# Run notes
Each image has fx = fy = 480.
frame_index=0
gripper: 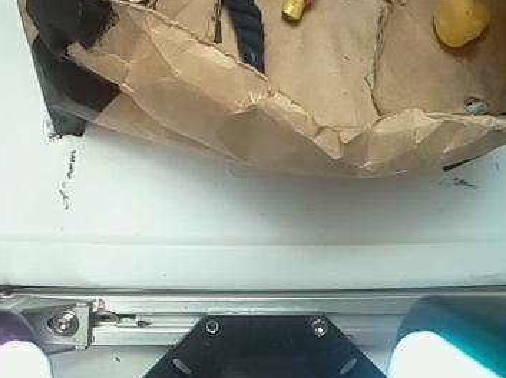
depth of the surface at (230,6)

277 mm

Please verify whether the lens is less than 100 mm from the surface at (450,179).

No

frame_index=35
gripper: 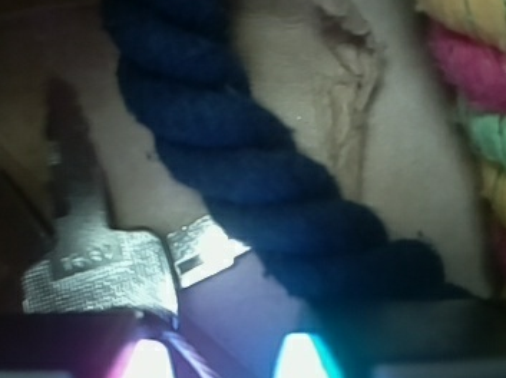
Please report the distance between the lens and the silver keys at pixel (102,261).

75 mm

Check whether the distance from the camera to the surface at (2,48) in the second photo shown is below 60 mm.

No

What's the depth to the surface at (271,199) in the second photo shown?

65 mm

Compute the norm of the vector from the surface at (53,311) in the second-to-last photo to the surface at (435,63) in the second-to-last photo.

271 mm

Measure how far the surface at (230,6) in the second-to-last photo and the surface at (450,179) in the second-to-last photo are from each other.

166 mm

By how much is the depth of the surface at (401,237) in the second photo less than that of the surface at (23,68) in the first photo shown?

196 mm

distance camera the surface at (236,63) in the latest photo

65 mm

